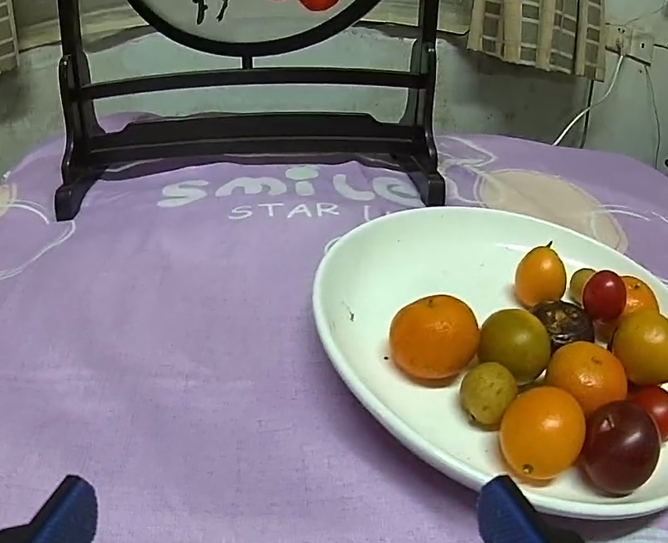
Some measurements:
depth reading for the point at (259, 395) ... 23 cm
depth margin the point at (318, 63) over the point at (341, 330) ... 77 cm
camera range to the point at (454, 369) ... 22 cm
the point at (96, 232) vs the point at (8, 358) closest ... The point at (8, 358)
